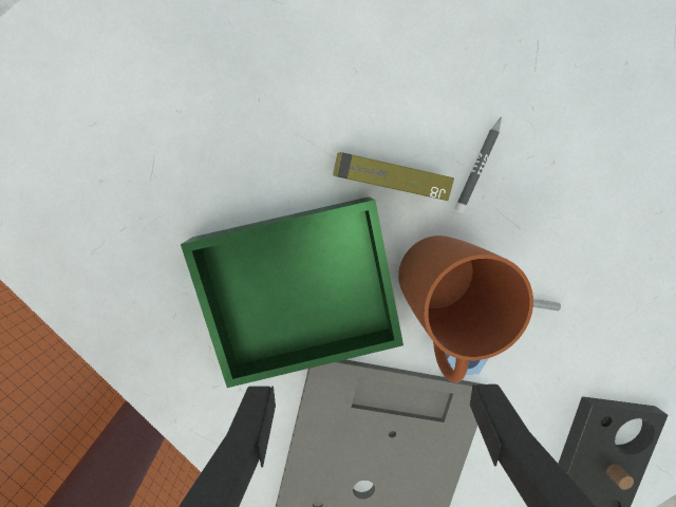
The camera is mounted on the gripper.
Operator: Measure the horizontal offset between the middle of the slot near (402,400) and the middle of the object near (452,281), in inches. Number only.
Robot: 5.5
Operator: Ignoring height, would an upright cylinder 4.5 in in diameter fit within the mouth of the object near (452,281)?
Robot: No
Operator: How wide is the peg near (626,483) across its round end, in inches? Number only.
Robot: 0.7
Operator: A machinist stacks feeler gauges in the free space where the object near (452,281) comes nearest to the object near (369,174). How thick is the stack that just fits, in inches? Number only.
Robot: 1.4
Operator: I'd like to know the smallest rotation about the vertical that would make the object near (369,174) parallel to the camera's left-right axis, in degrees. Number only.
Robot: 12
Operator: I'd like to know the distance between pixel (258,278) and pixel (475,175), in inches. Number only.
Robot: 8.9
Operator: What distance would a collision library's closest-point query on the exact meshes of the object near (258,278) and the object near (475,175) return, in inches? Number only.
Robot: 3.0
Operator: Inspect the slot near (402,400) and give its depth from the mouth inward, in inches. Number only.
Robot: 0.3
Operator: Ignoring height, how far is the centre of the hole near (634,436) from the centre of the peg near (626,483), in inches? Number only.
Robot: 1.8
